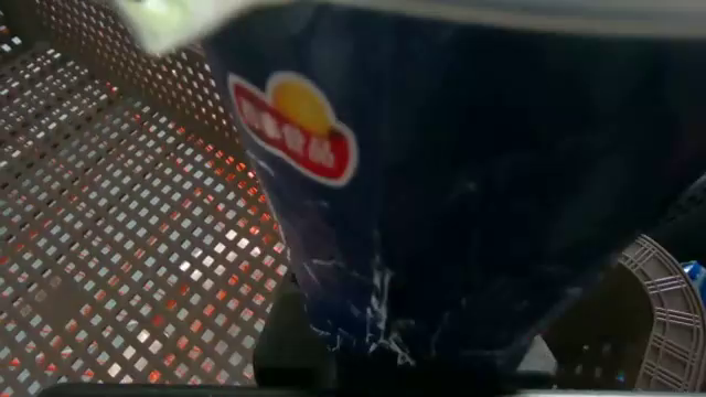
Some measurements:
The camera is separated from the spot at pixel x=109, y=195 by 274 millimeters.
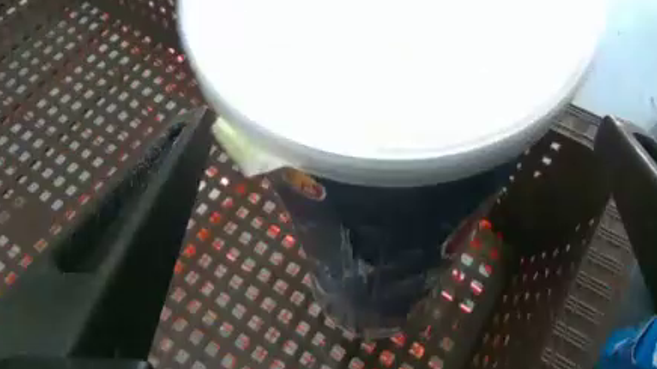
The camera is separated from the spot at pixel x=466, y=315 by 269 millimeters.
